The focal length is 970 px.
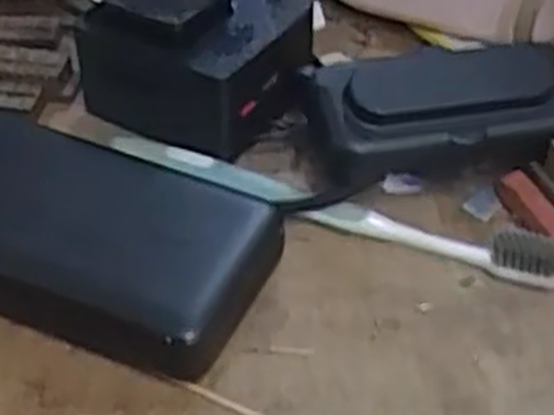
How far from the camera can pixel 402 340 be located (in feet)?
1.12

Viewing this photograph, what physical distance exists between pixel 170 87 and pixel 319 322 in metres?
0.12

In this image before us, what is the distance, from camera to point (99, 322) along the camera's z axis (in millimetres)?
327

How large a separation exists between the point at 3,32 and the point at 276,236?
0.605 ft

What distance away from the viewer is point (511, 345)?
13.23 inches

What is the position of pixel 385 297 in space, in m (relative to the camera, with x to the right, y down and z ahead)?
(0.040, 0.033, 0.353)

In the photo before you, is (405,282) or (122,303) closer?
(122,303)

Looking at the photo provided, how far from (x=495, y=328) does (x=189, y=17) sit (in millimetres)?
166

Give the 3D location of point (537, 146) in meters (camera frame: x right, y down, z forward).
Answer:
(0.102, -0.024, 0.374)

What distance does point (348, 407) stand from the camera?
1.041 ft

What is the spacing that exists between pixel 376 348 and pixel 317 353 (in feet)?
0.07

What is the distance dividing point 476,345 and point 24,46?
9.50 inches

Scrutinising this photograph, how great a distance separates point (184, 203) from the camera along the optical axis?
0.35 metres

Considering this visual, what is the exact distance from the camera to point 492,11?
441 millimetres

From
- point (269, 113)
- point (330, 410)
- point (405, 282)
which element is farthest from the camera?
point (269, 113)

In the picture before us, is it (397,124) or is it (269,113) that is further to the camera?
(269,113)

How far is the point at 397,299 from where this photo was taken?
353mm

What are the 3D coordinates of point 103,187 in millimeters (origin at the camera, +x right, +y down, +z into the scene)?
(-62, -7, 353)

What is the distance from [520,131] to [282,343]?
0.12 metres

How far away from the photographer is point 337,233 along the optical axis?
14.84 inches

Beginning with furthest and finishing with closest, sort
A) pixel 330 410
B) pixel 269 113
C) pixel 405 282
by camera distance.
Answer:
pixel 269 113 > pixel 405 282 > pixel 330 410

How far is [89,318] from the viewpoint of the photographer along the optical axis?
1.073ft

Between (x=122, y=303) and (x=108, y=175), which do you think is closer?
(x=122, y=303)
